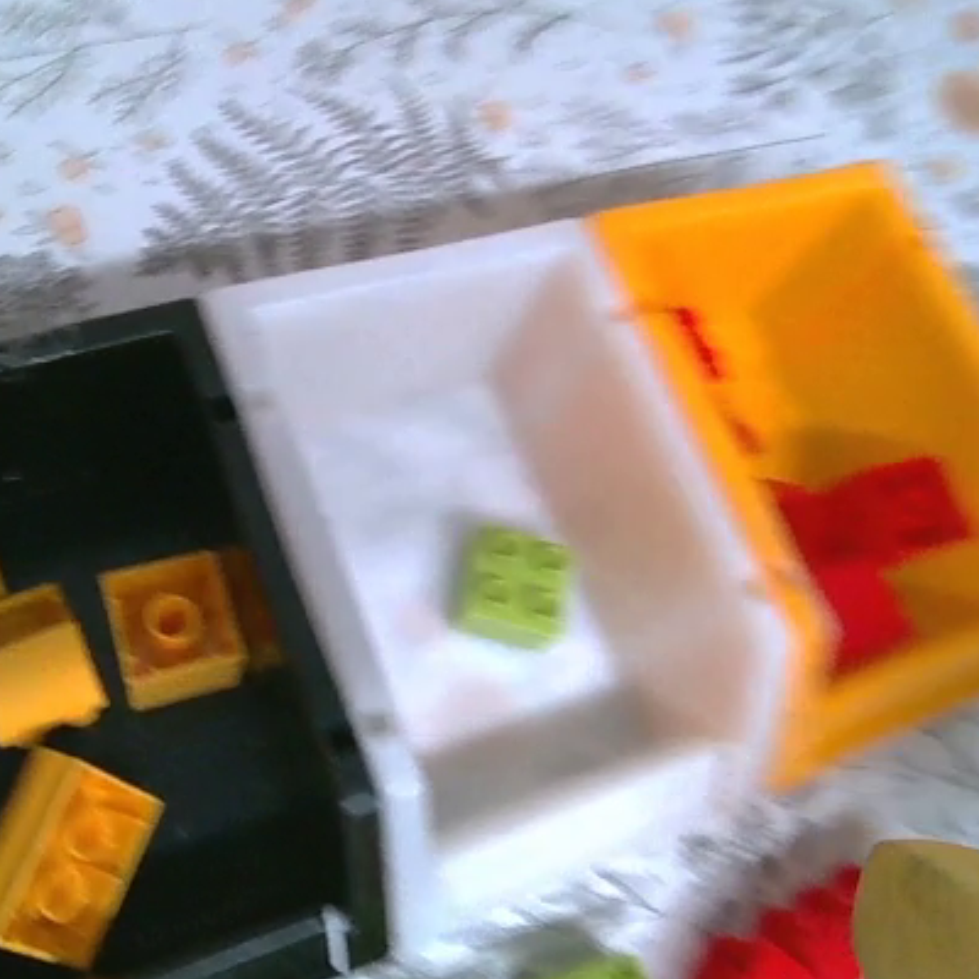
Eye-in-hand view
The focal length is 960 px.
Direction to move the gripper sideways, toward the orange bin at (945,321): right.
the location of the white bin at (383,368) relative to the orange bin at (945,321), in camera left/right, up/down, forward/back: 18.4cm to the left, 1.5cm down and 0.4cm forward
